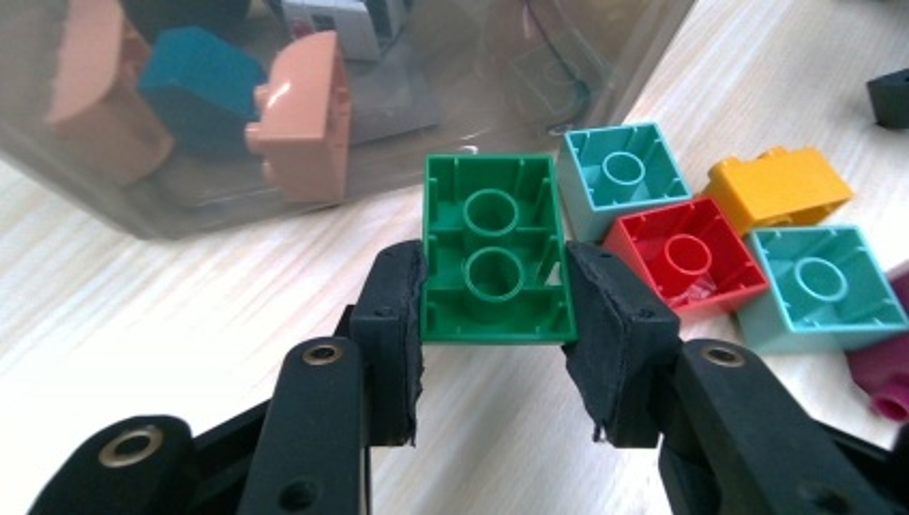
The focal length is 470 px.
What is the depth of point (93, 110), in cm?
10.4
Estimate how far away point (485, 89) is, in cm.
13.3
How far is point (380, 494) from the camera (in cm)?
12.3
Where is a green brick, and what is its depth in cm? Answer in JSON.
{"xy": [496, 247], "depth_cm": 9.3}
